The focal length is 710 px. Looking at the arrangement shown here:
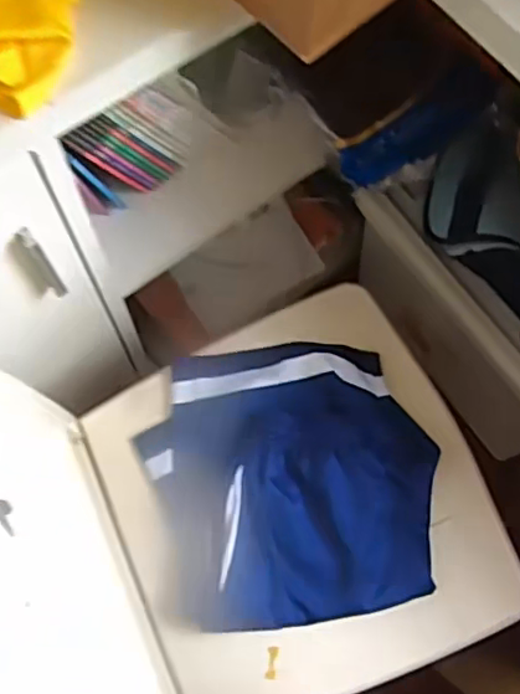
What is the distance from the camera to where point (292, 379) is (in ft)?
2.687

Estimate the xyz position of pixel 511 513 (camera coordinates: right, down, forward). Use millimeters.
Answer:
(446, 294, 1254)

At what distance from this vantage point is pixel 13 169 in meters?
0.587

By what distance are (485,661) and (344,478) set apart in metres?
0.708

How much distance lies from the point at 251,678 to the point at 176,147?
24.40 inches

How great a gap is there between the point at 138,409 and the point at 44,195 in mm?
296

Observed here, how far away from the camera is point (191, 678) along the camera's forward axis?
745mm

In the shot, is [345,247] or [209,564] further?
[345,247]

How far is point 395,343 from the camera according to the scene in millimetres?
861

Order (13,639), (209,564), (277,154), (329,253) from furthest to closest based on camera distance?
(329,253)
(277,154)
(209,564)
(13,639)

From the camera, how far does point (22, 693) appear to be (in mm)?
442

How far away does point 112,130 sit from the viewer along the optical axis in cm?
78.3

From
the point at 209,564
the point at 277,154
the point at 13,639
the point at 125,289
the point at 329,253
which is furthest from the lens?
the point at 329,253

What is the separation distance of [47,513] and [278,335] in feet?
1.209

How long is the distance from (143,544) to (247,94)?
1.912 feet

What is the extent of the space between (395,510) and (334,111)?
0.514 m

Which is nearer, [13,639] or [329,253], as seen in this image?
[13,639]

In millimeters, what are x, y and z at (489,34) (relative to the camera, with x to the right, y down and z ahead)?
(204, -278, 636)

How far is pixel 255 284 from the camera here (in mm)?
1155

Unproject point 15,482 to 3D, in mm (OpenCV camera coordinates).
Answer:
(-194, 108, 567)

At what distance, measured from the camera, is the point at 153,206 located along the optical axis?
0.919m

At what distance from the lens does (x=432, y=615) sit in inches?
29.61

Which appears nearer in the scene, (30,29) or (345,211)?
(30,29)
